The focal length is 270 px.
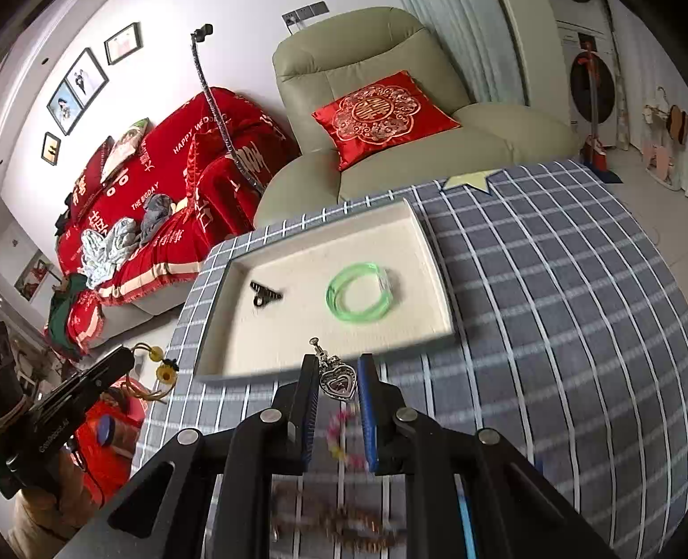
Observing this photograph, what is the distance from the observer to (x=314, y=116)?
948mm

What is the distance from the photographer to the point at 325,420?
22.6 cm

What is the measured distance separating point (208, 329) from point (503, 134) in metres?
0.822

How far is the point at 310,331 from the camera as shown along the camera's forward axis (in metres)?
0.298

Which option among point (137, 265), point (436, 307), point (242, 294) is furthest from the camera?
point (137, 265)

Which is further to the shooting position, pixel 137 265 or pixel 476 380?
pixel 137 265

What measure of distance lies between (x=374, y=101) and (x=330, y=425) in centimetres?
94.6

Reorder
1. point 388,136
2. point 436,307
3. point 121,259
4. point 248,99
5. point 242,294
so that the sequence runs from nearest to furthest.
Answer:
point 436,307 < point 242,294 < point 388,136 < point 121,259 < point 248,99

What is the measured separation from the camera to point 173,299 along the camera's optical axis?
1199 millimetres

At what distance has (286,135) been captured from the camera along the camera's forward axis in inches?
57.06

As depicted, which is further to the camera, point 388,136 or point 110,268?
point 110,268

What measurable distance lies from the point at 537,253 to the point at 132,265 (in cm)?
156.6

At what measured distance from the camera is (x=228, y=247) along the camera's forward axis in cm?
51.1

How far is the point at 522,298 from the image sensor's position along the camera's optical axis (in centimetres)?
22.9

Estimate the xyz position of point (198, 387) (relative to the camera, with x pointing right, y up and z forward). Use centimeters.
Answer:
(-19.5, -14.2, 30.7)

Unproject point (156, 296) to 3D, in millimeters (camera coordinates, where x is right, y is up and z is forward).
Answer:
(-957, -74, 1160)

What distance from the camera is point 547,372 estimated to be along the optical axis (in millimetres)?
175

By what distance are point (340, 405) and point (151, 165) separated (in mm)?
1765

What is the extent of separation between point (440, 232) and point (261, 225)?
0.501 m

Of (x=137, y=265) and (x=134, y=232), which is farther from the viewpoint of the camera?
(x=134, y=232)

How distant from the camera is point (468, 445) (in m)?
0.059

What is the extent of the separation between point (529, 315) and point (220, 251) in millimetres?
529

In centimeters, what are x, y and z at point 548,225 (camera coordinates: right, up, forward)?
(25.5, 7.1, 26.8)
